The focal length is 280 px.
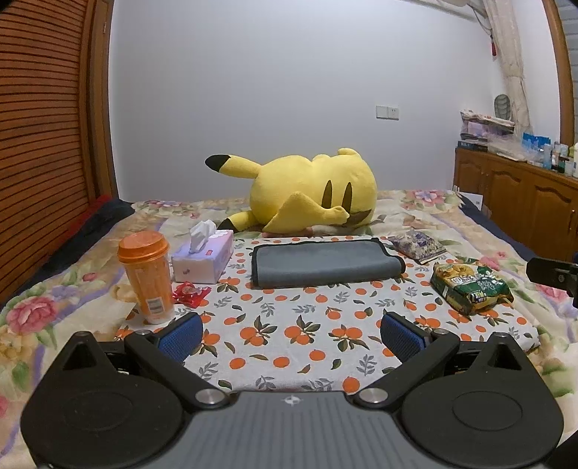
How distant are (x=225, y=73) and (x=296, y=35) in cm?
53.3

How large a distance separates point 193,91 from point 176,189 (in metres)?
0.692

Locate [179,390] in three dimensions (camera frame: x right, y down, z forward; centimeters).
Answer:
(-2.8, 3.9, 5.9)

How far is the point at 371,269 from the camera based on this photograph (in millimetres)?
516

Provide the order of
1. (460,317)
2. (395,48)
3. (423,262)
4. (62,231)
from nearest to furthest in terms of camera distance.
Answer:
(460,317), (423,262), (62,231), (395,48)

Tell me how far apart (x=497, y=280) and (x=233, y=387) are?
495 millimetres

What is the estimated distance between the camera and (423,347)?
0.091m

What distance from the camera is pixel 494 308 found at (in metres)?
0.395

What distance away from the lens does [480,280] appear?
42.4cm

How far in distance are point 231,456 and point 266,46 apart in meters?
1.962

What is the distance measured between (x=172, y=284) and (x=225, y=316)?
16.0 cm

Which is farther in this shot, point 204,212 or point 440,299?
point 204,212

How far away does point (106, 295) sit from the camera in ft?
1.550

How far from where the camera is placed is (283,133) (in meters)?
1.738

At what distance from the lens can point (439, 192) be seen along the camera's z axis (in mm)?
1125

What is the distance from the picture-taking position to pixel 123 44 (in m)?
1.389

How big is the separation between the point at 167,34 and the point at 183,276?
185.3 centimetres

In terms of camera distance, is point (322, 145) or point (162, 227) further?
point (322, 145)

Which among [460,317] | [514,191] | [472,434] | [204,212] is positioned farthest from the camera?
[514,191]

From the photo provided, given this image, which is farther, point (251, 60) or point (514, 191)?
point (251, 60)

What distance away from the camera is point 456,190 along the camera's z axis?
5.761 feet

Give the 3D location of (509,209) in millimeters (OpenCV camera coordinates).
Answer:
(1299, -169, 1246)

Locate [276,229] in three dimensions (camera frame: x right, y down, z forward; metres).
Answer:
(-0.033, -0.014, 0.768)
